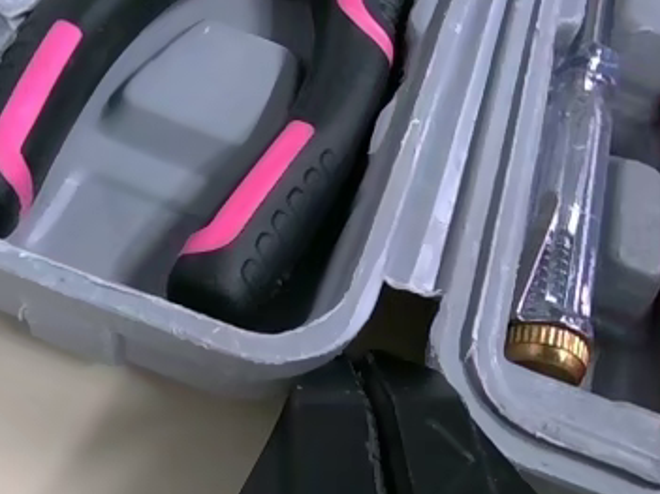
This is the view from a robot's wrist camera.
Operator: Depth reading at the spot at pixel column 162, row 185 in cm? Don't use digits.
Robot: Eleven centimetres.
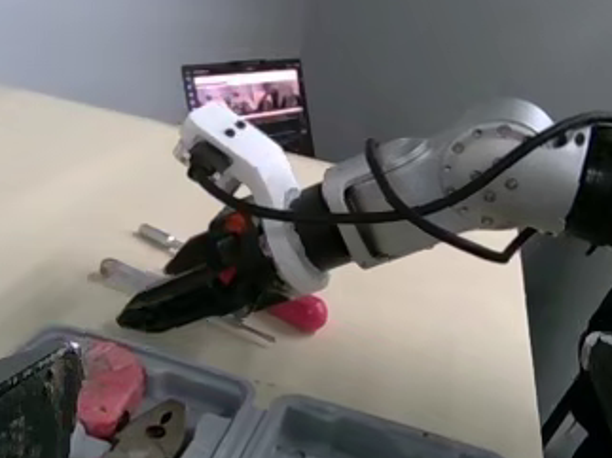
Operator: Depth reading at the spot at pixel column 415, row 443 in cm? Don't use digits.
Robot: Thirty-four centimetres.
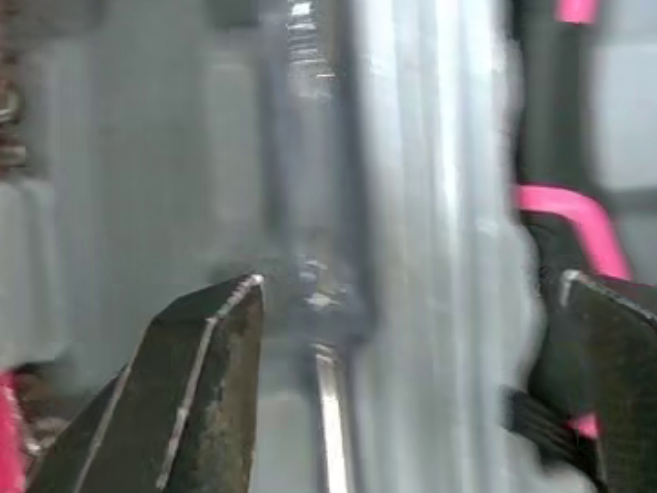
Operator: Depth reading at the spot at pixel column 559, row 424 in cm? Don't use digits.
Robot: Twelve centimetres.
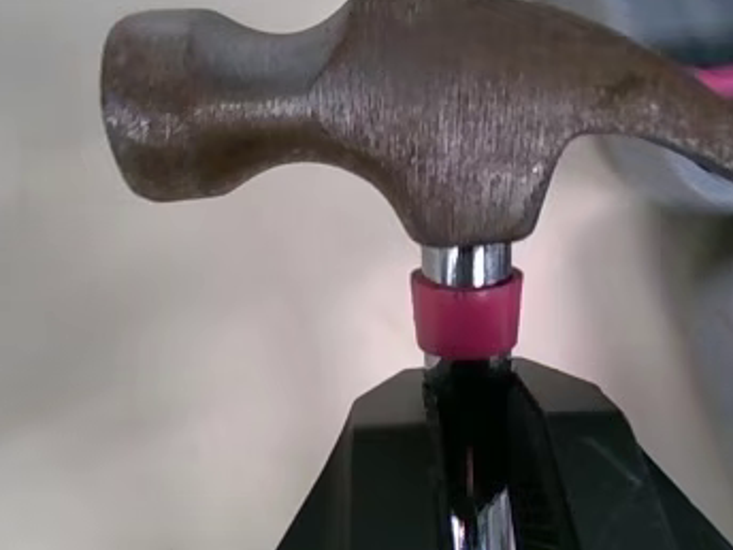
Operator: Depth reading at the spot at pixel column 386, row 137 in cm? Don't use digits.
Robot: Eight centimetres.
